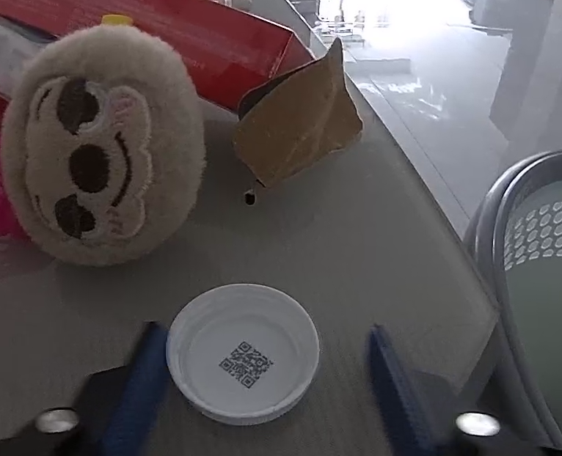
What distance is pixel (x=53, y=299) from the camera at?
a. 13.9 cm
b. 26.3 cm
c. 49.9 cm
a
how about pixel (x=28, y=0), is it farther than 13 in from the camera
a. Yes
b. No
b
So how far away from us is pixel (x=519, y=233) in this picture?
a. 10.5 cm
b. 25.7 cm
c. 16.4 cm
b
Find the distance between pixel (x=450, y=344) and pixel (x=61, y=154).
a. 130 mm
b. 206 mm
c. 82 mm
a
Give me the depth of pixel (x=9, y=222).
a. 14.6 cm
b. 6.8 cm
a
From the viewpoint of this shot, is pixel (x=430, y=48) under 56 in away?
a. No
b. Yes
a
